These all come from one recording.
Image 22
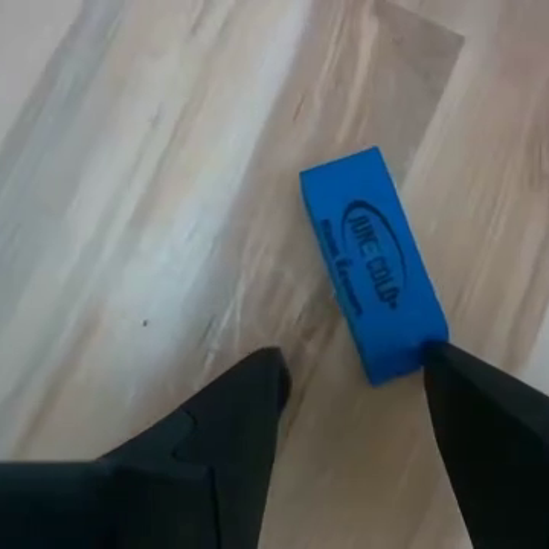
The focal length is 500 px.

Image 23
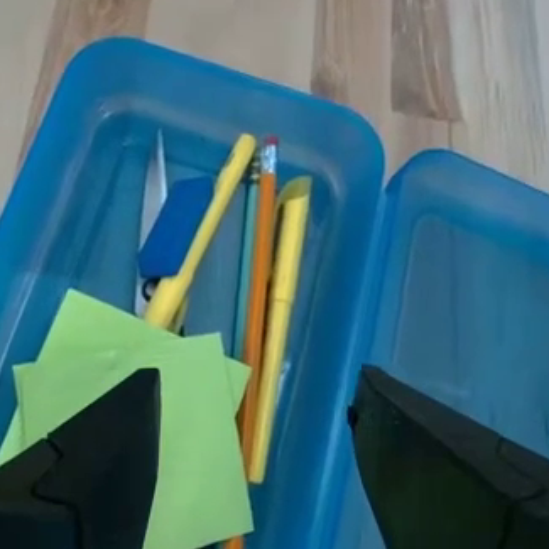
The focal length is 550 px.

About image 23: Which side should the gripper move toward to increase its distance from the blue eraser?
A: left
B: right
B
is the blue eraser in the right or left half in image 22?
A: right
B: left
A
